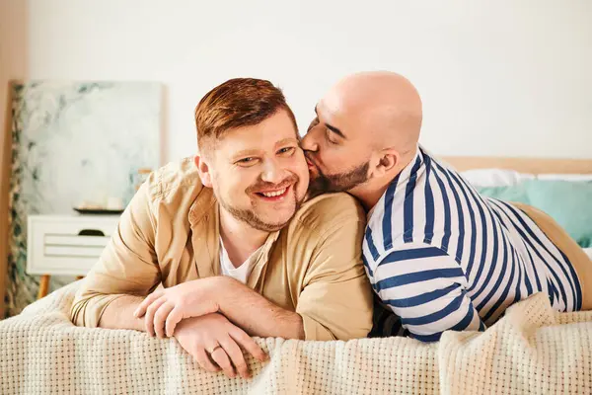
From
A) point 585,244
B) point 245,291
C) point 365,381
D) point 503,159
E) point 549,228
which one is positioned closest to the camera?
point 365,381

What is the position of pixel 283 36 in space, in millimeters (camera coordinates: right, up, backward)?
(-71, 924, -3428)

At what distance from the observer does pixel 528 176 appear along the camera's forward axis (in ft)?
9.36

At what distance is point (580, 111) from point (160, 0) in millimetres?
2432

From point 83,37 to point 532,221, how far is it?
292 cm

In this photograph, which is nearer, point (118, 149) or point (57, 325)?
point (57, 325)

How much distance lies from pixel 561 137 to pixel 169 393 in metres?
2.79

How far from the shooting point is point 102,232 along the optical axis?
3.28 m

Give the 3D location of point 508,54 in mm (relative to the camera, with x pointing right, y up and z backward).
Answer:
(1146, 769, -3227)

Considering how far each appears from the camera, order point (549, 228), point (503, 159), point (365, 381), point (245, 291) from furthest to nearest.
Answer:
1. point (503, 159)
2. point (549, 228)
3. point (245, 291)
4. point (365, 381)

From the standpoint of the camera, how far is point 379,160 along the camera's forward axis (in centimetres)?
130

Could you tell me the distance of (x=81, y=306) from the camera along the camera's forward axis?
1361mm

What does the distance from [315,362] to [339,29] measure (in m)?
2.63

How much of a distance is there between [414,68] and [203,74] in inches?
47.9

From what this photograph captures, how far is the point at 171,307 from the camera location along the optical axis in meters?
1.16

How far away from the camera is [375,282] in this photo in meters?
1.21

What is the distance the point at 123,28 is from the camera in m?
3.55

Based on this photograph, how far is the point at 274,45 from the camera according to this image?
344 centimetres

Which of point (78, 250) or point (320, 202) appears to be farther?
point (78, 250)

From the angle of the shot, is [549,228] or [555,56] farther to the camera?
[555,56]

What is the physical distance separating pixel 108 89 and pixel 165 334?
2.69 metres

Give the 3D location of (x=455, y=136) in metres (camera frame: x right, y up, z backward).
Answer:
(0.88, 0.33, -3.29)

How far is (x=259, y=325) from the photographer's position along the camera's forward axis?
1169mm
